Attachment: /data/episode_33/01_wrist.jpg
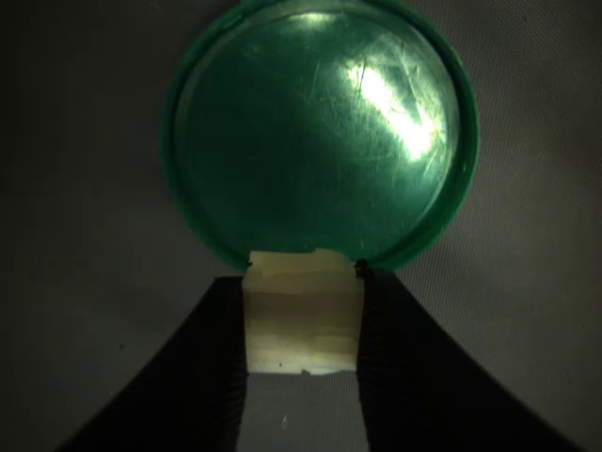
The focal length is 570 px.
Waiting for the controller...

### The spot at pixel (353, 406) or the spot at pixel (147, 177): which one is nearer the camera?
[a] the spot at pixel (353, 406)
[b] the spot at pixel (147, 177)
[b]

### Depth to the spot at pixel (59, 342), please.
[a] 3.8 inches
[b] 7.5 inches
[b]

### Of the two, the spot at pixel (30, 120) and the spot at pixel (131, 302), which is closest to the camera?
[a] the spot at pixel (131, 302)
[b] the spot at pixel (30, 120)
[b]

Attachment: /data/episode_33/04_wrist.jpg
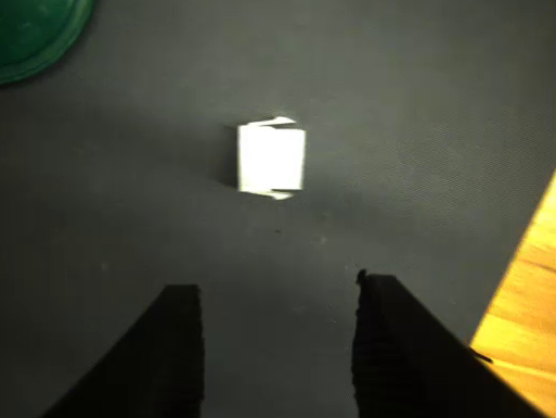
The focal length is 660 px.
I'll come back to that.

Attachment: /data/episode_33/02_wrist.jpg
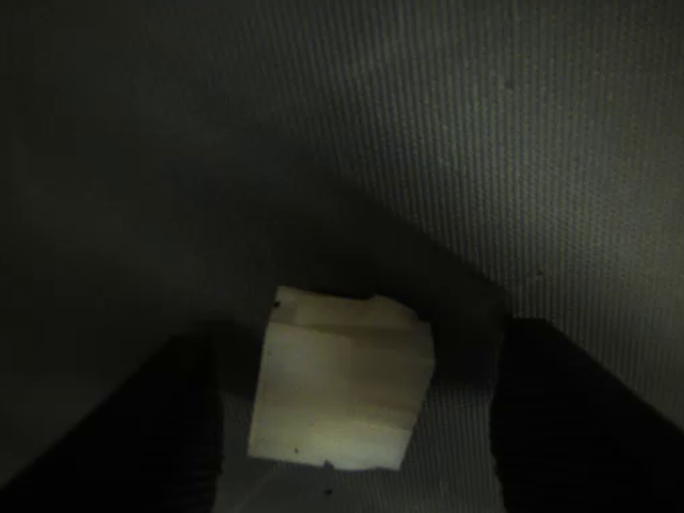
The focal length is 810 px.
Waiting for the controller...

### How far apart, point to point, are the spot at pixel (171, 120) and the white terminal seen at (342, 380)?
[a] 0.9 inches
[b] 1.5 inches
[b]

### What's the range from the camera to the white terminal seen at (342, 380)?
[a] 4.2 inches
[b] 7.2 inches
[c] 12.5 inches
[a]

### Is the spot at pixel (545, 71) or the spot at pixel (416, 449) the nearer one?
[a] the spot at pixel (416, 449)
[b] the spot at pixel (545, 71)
[b]

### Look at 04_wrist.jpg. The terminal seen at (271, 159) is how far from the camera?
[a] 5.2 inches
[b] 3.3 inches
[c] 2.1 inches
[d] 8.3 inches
[d]

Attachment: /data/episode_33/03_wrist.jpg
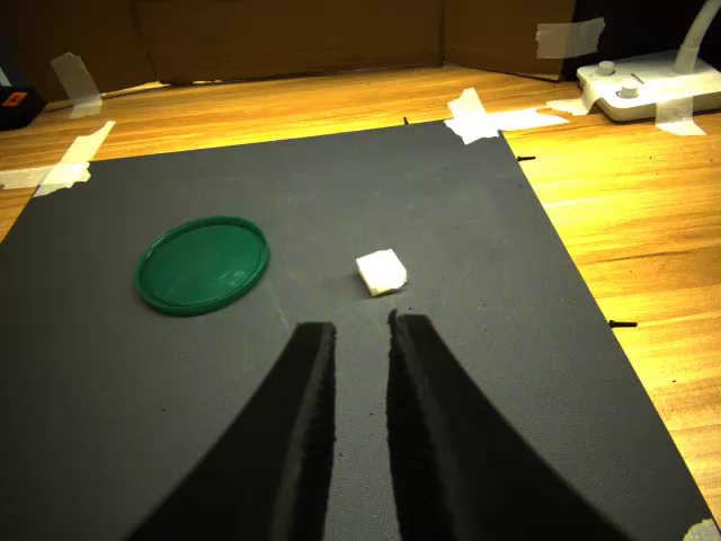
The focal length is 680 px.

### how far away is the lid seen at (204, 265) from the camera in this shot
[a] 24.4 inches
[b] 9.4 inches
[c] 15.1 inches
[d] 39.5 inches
[c]

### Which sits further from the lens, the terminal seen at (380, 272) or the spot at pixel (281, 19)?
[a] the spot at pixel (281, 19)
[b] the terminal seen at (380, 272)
[a]

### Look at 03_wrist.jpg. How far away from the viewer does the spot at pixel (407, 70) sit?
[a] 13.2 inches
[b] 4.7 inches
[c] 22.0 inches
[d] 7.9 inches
[c]

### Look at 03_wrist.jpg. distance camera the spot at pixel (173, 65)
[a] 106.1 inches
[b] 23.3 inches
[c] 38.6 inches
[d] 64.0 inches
[b]

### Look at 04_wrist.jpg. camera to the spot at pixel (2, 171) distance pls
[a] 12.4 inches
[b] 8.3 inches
[b]

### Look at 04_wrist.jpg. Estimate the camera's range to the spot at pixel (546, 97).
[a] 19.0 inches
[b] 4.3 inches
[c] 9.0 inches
[c]

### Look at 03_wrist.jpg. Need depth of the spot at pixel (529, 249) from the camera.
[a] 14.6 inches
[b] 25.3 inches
[a]

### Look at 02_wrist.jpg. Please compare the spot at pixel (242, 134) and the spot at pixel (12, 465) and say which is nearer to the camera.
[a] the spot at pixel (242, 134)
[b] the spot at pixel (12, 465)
[a]

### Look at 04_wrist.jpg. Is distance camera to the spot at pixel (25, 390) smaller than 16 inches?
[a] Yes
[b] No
[a]

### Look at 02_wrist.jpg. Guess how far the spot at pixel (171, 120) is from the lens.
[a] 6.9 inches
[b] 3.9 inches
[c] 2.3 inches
[b]

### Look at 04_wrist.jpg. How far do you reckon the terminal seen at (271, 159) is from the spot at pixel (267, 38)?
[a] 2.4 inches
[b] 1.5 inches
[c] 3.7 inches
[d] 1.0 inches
[b]

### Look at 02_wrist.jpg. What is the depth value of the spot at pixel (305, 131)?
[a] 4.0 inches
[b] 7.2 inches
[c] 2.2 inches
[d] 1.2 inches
[a]

